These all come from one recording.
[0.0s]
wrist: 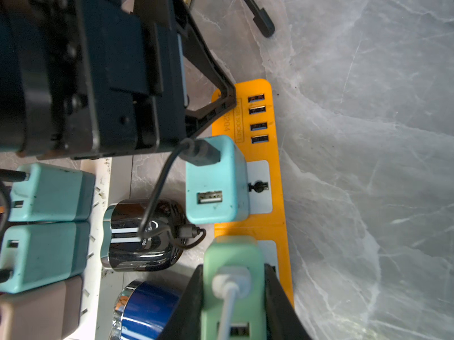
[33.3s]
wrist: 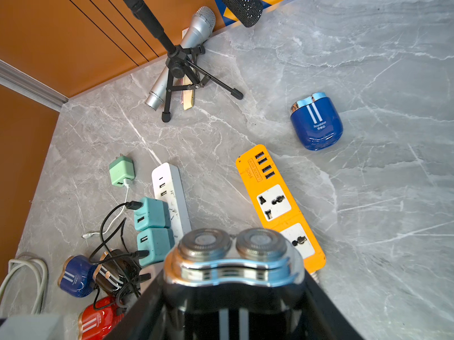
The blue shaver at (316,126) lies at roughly 0.24 meters from the camera.
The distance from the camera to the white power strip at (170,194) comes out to 0.31 meters.
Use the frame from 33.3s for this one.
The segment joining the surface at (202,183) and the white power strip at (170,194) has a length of 0.05 meters.
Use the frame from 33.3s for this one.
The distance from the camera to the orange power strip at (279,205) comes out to 0.23 meters.
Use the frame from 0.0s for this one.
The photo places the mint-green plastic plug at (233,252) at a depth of 0.08 meters.
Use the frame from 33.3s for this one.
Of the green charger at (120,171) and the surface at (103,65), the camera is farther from the surface at (103,65).
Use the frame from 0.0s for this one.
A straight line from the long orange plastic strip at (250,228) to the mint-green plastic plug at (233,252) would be 0.05 meters long.
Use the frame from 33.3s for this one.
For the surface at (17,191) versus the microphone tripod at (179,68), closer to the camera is the microphone tripod at (179,68).
